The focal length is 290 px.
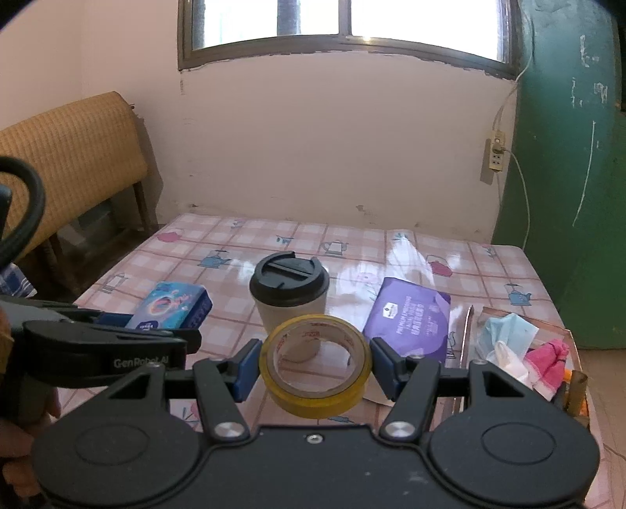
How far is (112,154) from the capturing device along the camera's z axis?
0.917 meters

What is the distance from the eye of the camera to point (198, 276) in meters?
0.514

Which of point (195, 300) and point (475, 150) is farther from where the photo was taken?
point (475, 150)

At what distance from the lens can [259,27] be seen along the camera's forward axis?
908 millimetres

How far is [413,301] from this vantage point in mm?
348

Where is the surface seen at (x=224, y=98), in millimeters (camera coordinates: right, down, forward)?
(-387, -761, 1045)

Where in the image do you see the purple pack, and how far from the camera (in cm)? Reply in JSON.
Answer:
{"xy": [409, 317], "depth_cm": 32.2}

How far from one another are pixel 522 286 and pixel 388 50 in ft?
3.156

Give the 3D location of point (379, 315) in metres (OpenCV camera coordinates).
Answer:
(0.073, 0.044, 0.324)

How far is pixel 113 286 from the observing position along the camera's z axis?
0.480 metres

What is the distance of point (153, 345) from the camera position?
0.395 feet

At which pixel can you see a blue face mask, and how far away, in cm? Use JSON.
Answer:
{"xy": [509, 331], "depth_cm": 29.7}

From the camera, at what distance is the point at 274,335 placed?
0.143 metres

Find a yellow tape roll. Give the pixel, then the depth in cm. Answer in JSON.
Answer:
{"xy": [315, 364], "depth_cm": 36.2}

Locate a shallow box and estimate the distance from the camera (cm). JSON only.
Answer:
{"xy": [548, 325], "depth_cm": 34.8}

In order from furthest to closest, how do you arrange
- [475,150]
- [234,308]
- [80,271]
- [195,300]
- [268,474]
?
[80,271] > [475,150] > [234,308] > [195,300] > [268,474]

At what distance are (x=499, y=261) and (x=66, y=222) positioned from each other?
1.359 meters

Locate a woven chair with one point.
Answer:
(67, 157)

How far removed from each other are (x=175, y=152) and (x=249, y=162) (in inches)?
15.85

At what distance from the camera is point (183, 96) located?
3.442 ft

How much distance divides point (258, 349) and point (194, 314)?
3.96 inches

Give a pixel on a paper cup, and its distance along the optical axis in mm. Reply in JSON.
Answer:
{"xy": [290, 292], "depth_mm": 290}

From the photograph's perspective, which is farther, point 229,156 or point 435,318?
point 229,156
